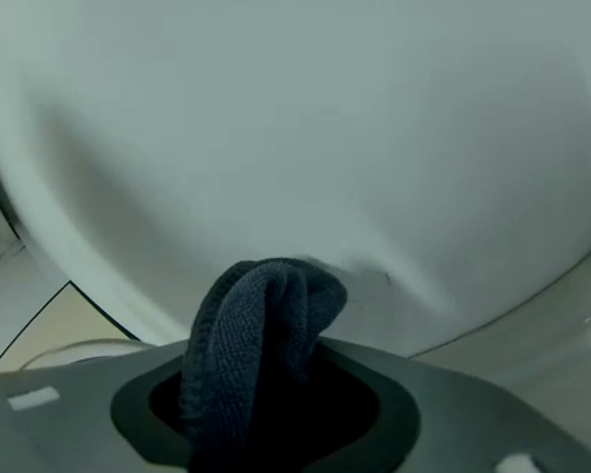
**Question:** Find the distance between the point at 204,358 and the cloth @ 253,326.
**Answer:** 2.2 cm

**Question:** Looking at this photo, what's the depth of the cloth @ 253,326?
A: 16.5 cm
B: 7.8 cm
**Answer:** B

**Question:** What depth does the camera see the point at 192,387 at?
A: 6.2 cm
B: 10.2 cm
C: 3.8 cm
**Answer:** A

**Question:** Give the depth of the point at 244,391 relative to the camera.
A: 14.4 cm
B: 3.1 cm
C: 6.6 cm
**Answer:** C

